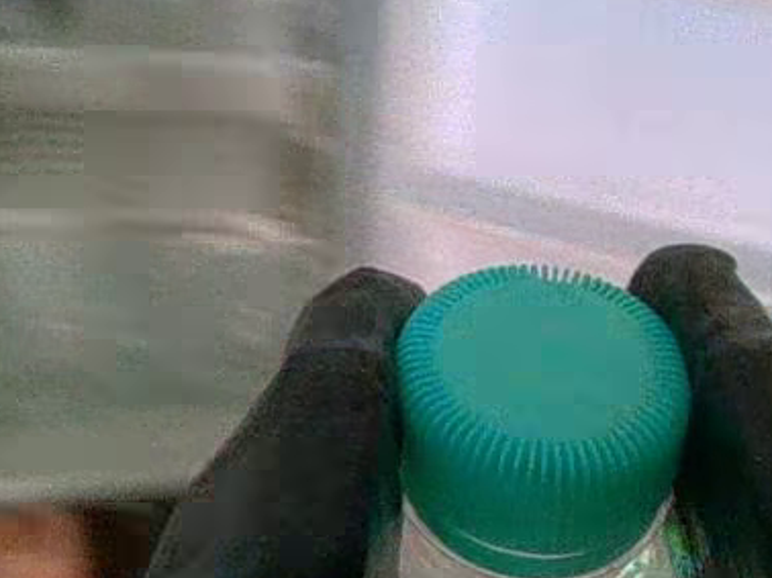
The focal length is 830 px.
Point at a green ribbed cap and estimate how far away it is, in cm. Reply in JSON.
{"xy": [542, 376], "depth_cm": 7.9}
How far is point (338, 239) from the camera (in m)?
0.673
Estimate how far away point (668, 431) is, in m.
0.075
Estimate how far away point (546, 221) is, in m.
0.593
